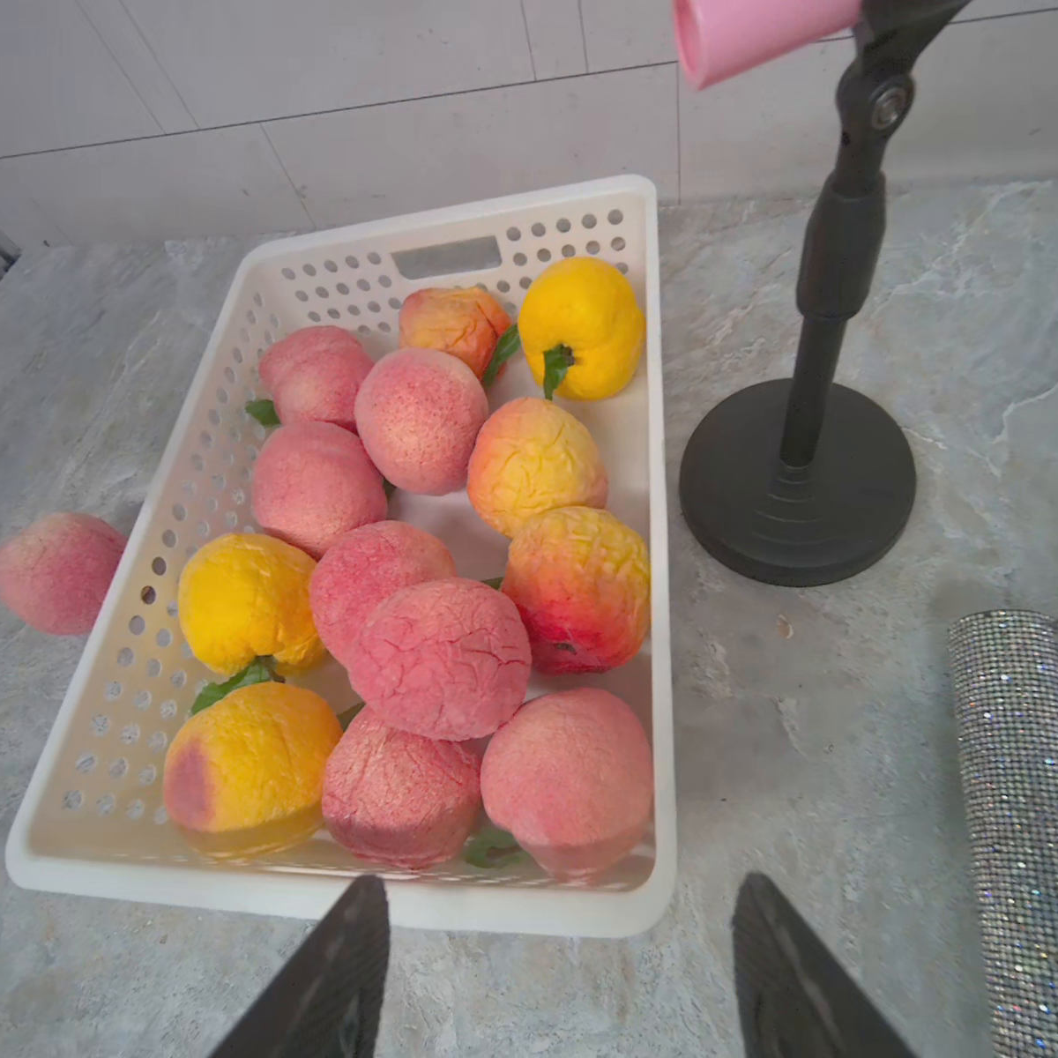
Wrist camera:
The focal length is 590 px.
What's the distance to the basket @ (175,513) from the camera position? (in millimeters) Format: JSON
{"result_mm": 309}
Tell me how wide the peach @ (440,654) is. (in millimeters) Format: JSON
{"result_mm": 62}
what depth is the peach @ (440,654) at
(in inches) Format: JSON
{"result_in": 8.1}
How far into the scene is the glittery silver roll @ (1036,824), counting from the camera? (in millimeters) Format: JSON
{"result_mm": 201}
